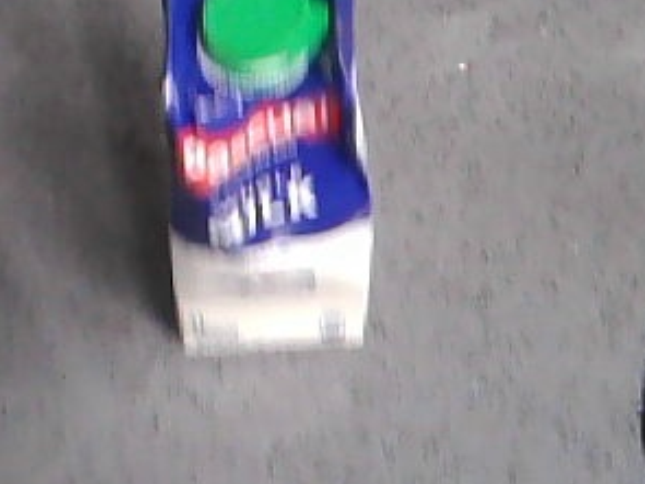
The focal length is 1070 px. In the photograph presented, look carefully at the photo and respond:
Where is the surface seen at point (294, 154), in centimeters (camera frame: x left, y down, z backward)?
(0.9, -2.7, -33.6)

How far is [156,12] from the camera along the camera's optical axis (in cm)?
53.2

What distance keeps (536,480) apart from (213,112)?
0.215 meters

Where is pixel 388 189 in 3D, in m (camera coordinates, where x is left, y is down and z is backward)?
(-0.030, -0.024, -0.492)

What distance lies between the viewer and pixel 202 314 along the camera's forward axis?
0.421 metres

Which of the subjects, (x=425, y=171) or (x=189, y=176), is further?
(x=425, y=171)

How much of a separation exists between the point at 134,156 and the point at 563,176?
0.199 meters

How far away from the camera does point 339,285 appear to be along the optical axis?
16.07 inches

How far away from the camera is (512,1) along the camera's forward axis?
542mm

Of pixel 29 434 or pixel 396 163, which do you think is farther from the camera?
pixel 396 163

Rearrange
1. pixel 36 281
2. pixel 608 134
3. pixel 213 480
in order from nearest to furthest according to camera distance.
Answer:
pixel 213 480 → pixel 36 281 → pixel 608 134

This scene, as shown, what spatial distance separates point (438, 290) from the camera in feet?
1.543

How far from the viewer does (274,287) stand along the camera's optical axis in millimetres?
402

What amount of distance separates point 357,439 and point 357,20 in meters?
0.213

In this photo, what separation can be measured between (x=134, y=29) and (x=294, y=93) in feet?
0.782

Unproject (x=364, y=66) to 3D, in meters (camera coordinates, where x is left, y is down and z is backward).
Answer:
(-0.020, -0.086, -0.522)

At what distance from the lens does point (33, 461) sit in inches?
17.11

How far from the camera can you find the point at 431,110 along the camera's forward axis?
511 millimetres

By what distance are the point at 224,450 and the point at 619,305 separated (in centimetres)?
17.8

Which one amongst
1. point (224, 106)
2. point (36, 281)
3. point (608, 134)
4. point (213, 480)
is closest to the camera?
point (224, 106)

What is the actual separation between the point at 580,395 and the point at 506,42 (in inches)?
7.07

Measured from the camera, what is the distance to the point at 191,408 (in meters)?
0.444

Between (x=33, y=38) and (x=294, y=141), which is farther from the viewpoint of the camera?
(x=33, y=38)
